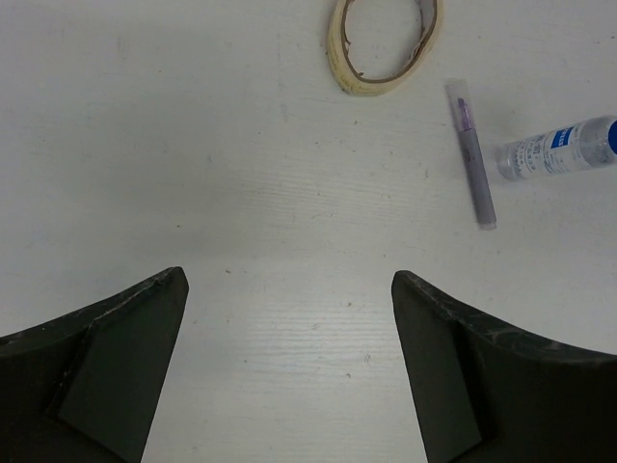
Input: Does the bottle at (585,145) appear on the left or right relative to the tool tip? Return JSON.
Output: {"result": "right"}
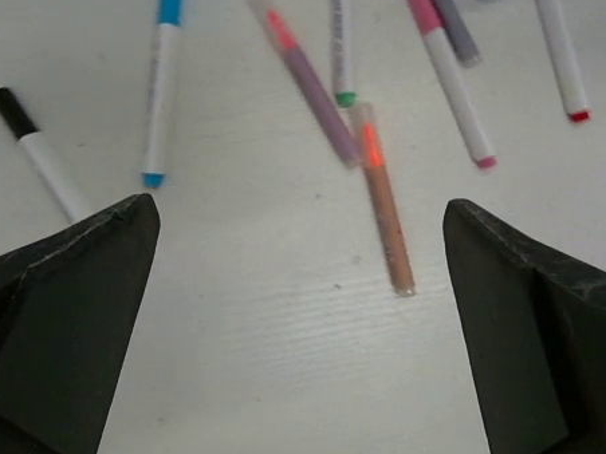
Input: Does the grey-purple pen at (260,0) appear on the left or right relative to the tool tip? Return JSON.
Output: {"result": "left"}
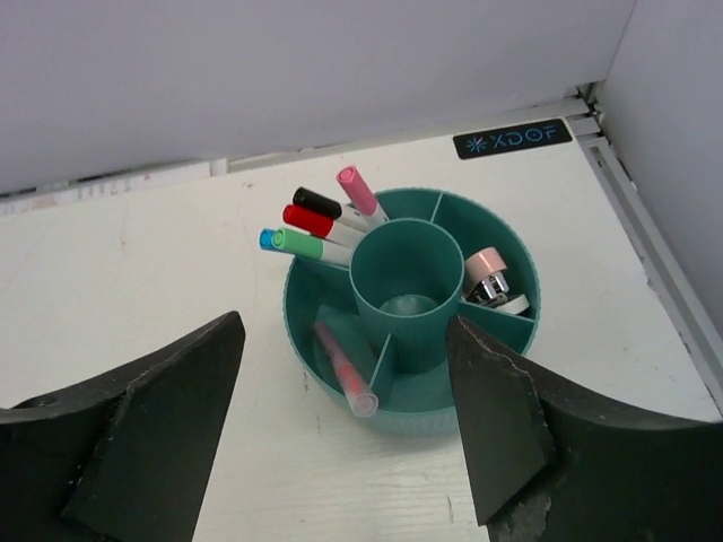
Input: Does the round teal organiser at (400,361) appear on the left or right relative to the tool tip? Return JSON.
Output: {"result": "right"}
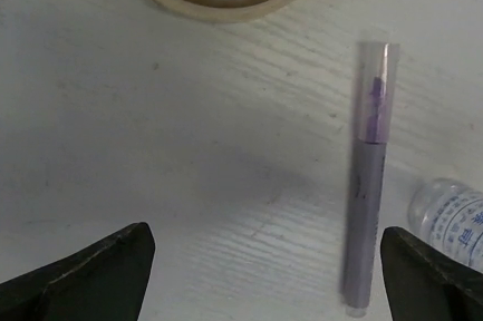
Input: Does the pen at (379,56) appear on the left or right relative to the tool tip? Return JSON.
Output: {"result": "right"}
